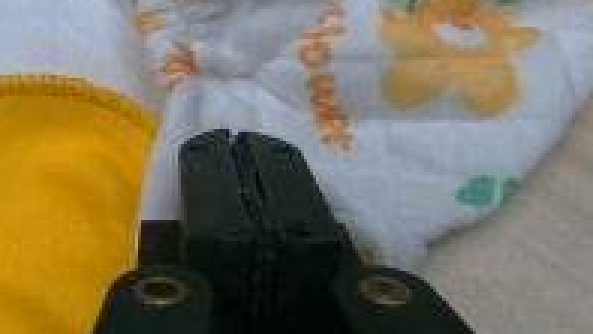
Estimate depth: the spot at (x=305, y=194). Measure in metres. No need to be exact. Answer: Close to 0.08m.
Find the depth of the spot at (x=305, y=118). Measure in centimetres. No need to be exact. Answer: The camera is 10cm from the spot at (x=305, y=118).
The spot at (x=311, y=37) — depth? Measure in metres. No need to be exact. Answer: 0.10m or so.
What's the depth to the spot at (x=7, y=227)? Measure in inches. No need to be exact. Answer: Roughly 4in from the viewpoint.
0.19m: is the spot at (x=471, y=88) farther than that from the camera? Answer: No.
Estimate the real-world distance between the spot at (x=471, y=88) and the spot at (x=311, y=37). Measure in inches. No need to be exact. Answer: Around 1in.
